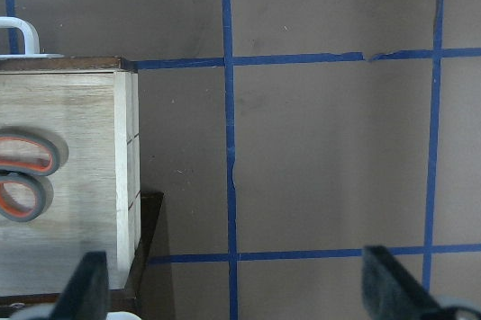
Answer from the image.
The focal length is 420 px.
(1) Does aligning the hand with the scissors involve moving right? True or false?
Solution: false
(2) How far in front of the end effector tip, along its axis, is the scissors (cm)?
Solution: about 19.9 centimeters
